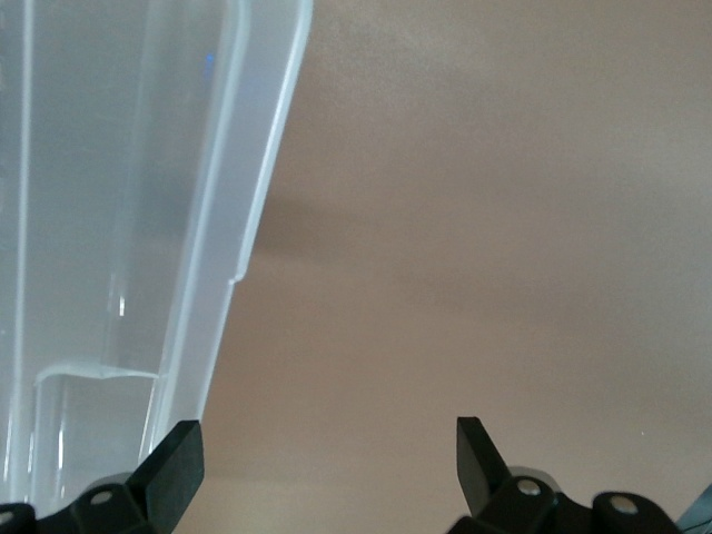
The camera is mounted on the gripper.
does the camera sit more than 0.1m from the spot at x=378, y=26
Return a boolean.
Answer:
true
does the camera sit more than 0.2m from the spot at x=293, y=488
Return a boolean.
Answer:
true
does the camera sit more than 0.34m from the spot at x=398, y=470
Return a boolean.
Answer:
true
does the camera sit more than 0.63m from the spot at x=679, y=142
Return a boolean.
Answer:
false
